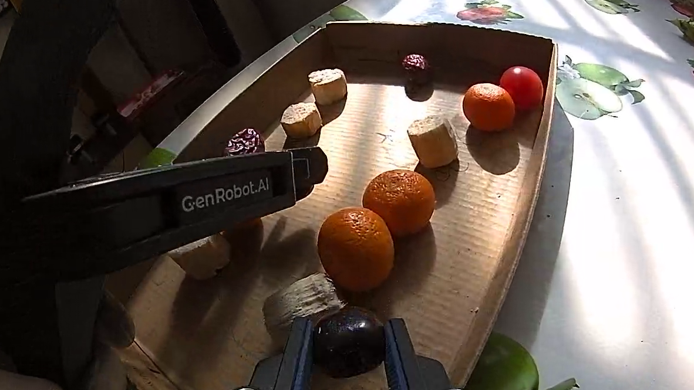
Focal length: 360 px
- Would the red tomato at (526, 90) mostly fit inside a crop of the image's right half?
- Yes.
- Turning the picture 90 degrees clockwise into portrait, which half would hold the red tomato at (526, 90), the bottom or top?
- Bottom.
